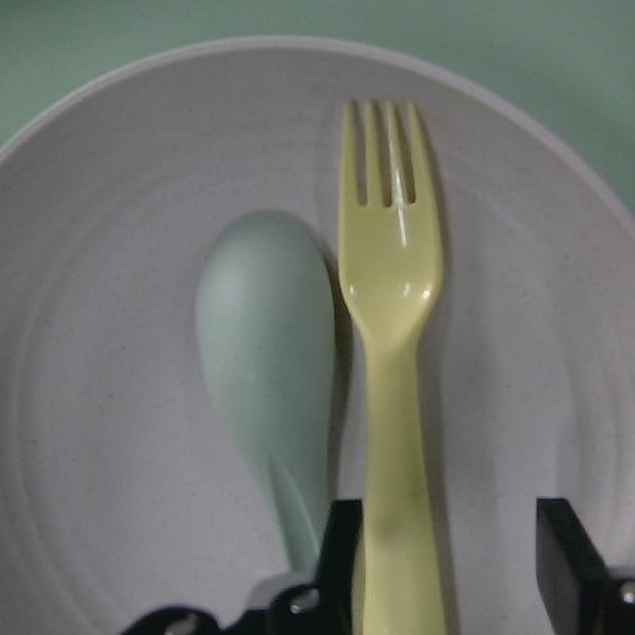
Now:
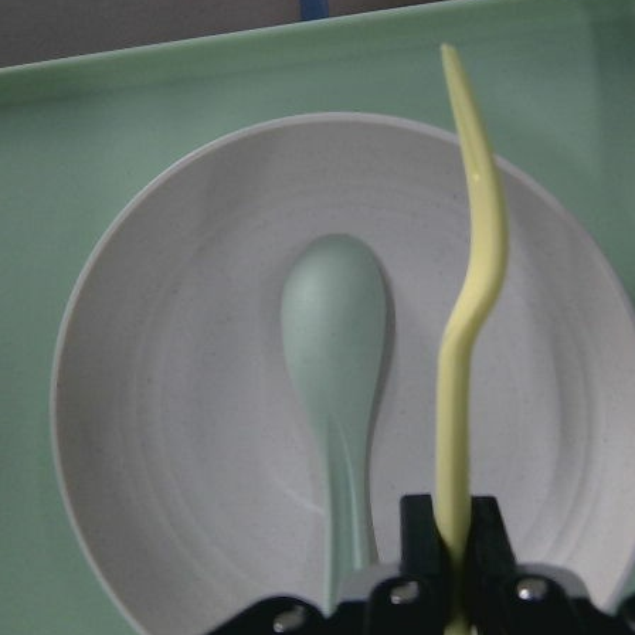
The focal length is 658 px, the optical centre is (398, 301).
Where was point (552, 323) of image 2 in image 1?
[559, 307]
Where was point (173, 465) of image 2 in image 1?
[77, 536]
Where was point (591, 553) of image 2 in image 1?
hidden
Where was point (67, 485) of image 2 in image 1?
out of view
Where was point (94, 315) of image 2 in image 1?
out of view
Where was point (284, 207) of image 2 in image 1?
[185, 182]
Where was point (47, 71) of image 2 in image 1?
out of view
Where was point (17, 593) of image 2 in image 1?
out of view
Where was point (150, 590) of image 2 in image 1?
out of view
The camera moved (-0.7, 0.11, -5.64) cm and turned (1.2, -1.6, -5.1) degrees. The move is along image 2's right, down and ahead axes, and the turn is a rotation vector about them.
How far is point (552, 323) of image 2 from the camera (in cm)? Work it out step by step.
Same point in image 1: (559, 307)
Lens distortion: small
Corrected for the turn = (559, 307) rotated by (-1.2, 1.6, 5.1) degrees = (577, 336)
Disparity in x = 577 - 552 = 25 px
Pixels from centre = 577 - 398 = 179 px
Depth = (focal length * move right - pixels from centre * move ahead) / disparity = (658 * (-0.7) - 179 * (-5.64)) / 25 = (-460.6 - (-1009.56)) / 25 = 548.96 / 25 = 22.0 cm
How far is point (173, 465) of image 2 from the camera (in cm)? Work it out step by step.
Same point in image 1: (77, 536)
Lens distortion: small
Corrected for the turn = (77, 536) rotated by (-1.2, 1.6, 5.1) degrees = (77, 520)
Disparity in x = 77 - 173 = -96 px
Pixels from centre = 77 - 398 = -321 px
Depth = (focal length * move right - pixels from centre * move ahead) / disparity = (658 * (-0.7) - (-321) * (-5.64)) / (-96) = (-460.6 - 1810.44) / (-96) = -2271.04 / (-96) = 23.7 cm
